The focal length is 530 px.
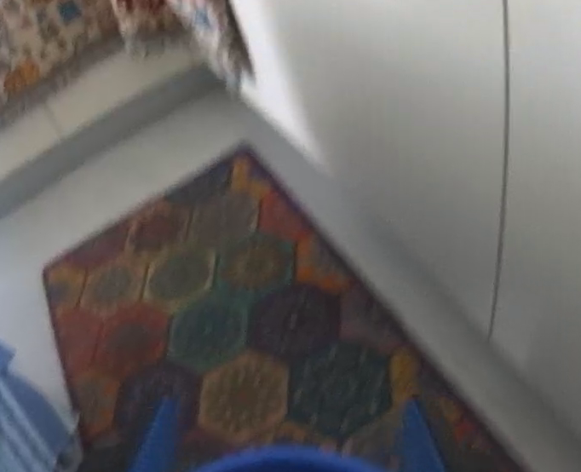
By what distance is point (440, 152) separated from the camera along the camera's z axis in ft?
1.46

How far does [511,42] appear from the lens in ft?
0.95

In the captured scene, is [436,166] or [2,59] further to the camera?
[2,59]

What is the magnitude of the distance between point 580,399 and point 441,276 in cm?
22.2

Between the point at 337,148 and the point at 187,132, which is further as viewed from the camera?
the point at 187,132

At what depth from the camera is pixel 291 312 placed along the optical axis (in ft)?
2.41

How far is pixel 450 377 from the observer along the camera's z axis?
613 millimetres

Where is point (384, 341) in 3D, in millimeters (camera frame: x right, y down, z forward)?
(123, 136, 669)

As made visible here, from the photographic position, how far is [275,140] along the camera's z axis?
1.01 meters

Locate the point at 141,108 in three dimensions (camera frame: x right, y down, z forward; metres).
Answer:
(-0.326, -0.284, 1.109)

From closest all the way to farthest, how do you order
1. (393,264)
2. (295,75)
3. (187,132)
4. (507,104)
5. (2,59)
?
(507,104)
(295,75)
(393,264)
(2,59)
(187,132)

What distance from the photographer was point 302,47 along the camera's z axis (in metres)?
0.59

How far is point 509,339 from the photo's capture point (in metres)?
0.51

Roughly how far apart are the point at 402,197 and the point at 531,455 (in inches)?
13.11

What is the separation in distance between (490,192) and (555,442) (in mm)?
329

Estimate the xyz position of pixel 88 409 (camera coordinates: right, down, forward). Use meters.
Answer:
(-0.297, 0.251, 0.702)

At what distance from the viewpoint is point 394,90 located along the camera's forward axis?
0.46 metres

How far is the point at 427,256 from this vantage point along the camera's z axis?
0.60 m

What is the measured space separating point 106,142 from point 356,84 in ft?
2.51

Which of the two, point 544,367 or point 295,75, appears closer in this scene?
point 544,367

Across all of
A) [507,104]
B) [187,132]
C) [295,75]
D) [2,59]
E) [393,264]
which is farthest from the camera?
[187,132]

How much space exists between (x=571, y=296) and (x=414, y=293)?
346 millimetres

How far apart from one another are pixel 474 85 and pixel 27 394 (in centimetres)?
56.7
